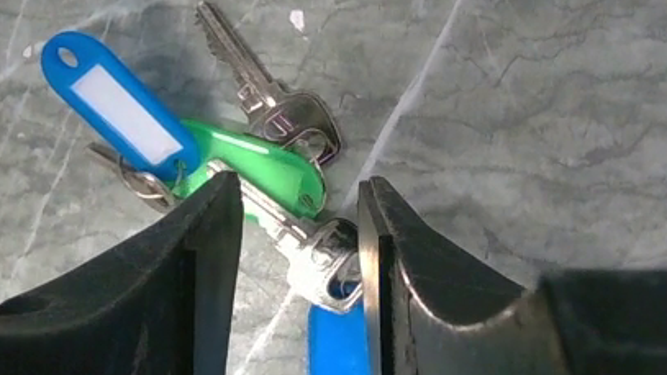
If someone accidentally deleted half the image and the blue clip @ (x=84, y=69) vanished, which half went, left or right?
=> left
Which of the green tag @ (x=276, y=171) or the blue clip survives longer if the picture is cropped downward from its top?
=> the green tag
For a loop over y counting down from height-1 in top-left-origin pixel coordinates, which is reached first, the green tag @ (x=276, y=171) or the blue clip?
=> the green tag
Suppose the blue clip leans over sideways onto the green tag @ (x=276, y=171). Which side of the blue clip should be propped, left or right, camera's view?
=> right
